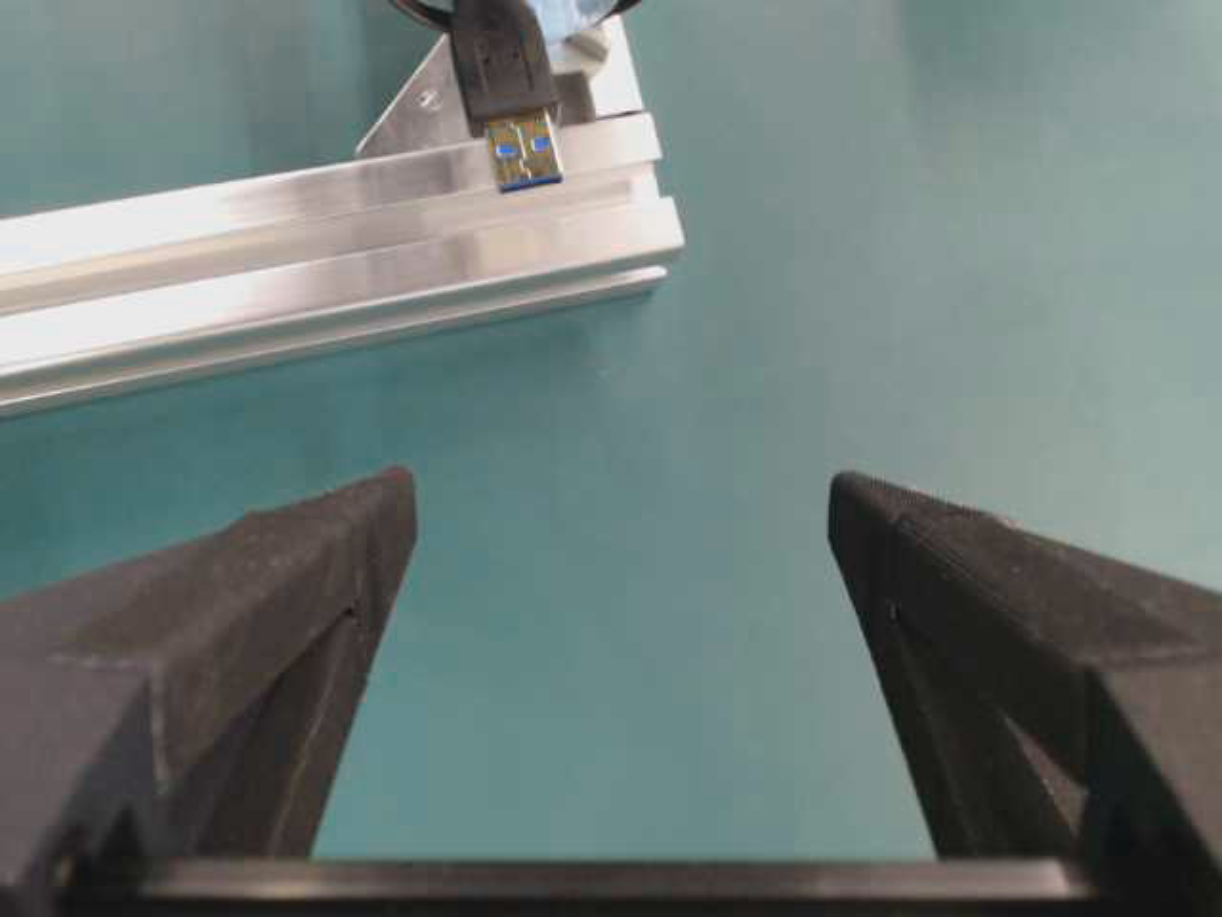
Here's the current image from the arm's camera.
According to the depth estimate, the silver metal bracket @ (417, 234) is twenty-four centimetres from the camera.
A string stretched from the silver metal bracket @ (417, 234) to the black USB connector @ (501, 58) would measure four centimetres.
